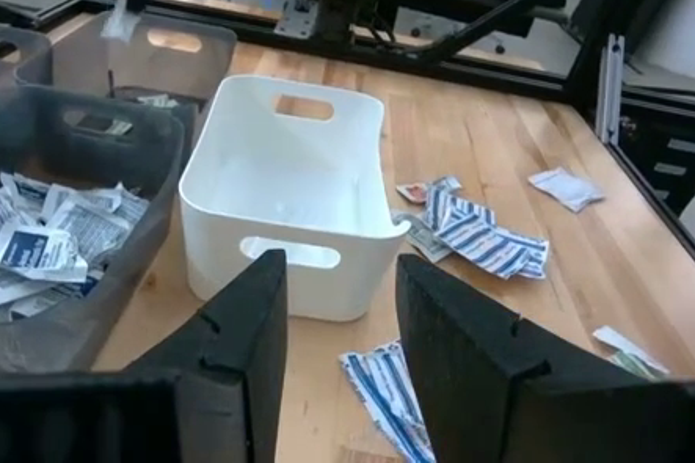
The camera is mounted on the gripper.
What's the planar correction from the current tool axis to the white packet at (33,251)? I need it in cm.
Left by 15.3 cm; down by 7.0 cm
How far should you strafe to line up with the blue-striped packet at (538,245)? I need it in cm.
Right by 16.2 cm
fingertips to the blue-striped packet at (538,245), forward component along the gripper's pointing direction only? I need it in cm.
Approx. 23.4 cm
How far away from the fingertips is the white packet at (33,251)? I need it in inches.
Approx. 8.8 in
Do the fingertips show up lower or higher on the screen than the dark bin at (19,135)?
Lower
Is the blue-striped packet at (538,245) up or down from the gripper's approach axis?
Down
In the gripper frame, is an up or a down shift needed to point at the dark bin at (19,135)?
Down
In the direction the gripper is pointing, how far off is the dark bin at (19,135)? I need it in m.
Approx. 0.254 m
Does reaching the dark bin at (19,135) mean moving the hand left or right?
Left
